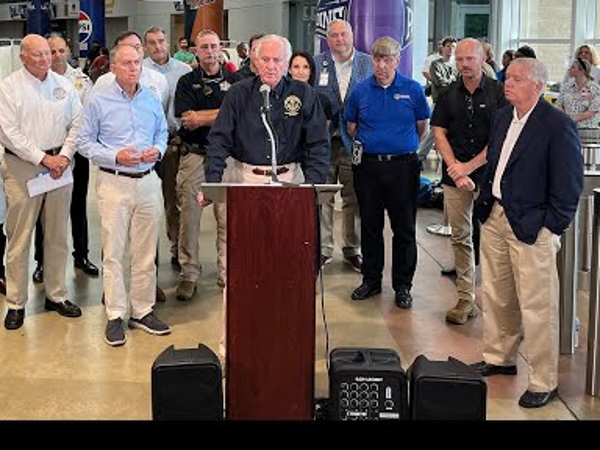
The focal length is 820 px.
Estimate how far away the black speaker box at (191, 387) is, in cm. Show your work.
Opposite edges: (199, 343), (199, 420)
Physical size ≈ 28.9 cm
Apparent size = 420 - 343 = 77 px
Depth = focal length × physical size / apparent size = 820 × 28.9 / 77 = 307.8 cm
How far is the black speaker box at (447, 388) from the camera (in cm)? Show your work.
Opposite edges: (408, 388), (487, 389)
Physical size ≈ 29.0 cm
Apparent size = √((487 - 408)² + (389 - 388)²) = 79 px
Depth = focal length × physical size / apparent size = 820 × 29.0 / 79 = 301.0 cm
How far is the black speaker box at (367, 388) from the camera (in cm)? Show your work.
Opposite edges: (328, 383), (407, 383)
Physical size ≈ 29.6 cm
Apparent size = 407 - 328 = 79 px
Depth = focal length × physical size / apparent size = 820 × 29.6 / 79 = 307.2 cm
